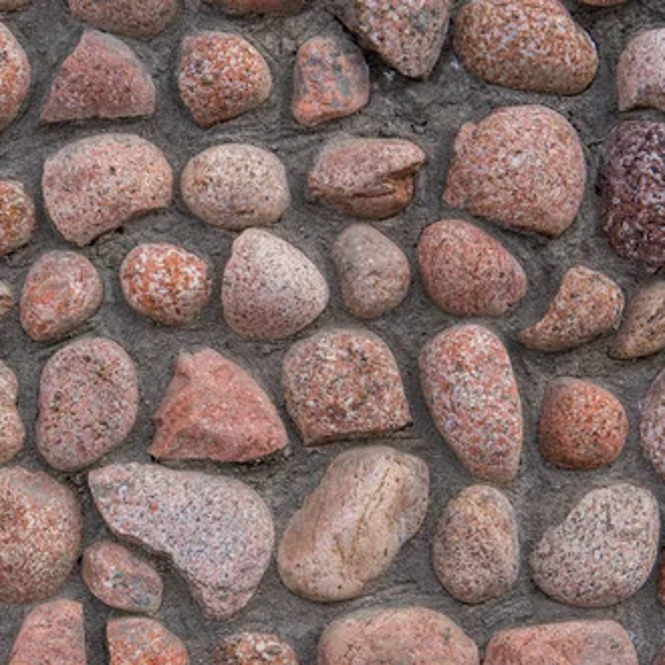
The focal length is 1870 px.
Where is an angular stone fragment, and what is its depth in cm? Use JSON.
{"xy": [192, 528], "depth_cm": 133.0}
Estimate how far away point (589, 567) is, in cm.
135.0
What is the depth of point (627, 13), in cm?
137.4
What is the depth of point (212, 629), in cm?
134.7
